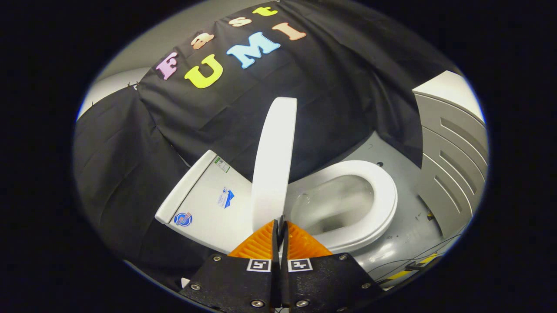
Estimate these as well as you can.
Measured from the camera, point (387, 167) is 0.706 m away.
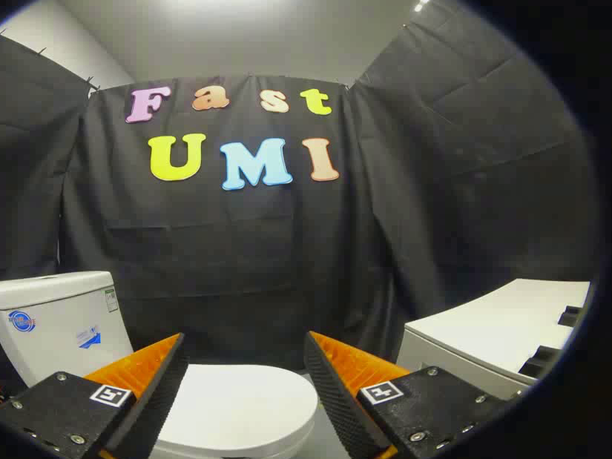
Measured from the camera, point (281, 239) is 1.198 m away.
